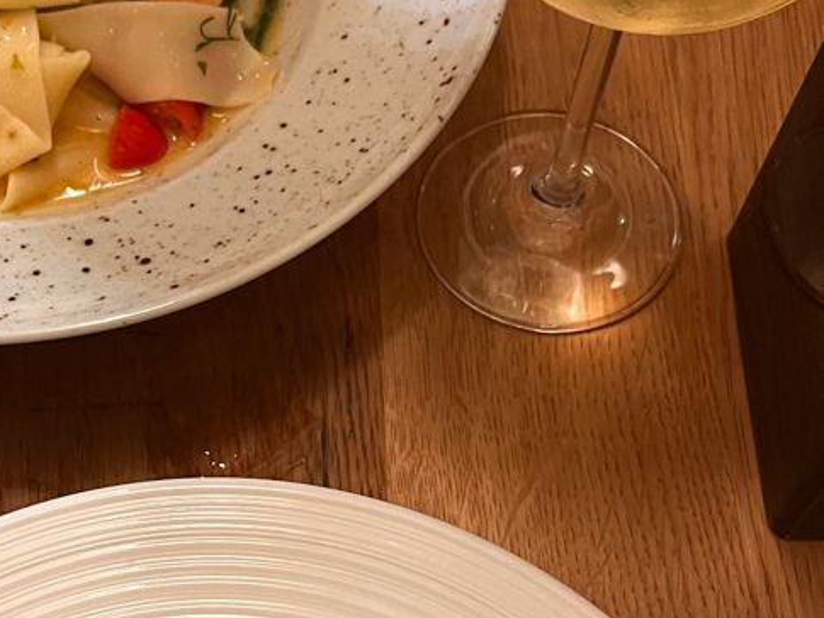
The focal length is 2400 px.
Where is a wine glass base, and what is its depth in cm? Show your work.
Position in the image: (542, 236)
Edges: (418, 201), (678, 253)
Apparent size = √((678 - 418)² + (253 - 201)²) = 265 px
Actual size ≈ 7.9 cm
Distance from the camera = focal length · actual size / apparent size = 2400 · 7.9 / 265 = 71.5 cm
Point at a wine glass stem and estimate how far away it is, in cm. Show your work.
Position in the image: (578, 123)
Edges: (551, 209), (607, 29)
Apparent size = √((607 - 551)² + (209 - 29)²) = 189 px
Actual size ≈ 5.4 cm
Distance from the camera = focal length · actual size / apparent size = 2400 · 5.4 / 189 = 68.6 cm
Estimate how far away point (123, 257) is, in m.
0.669
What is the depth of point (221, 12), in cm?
74.0
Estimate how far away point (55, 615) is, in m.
0.622
